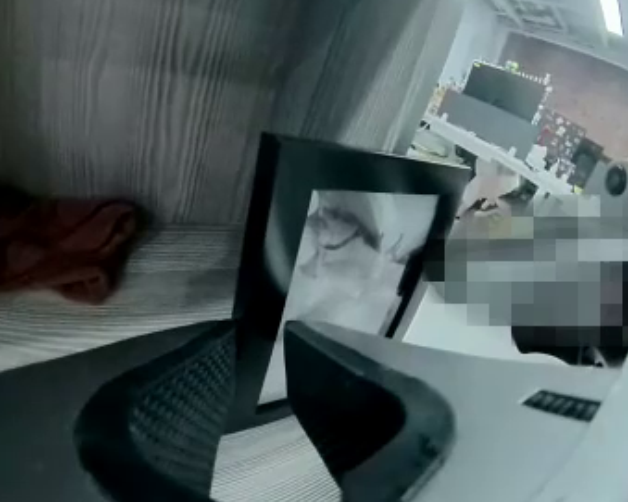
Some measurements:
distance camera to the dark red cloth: 5 inches
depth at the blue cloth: No blue cloth in this image
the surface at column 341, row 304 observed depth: 5 inches
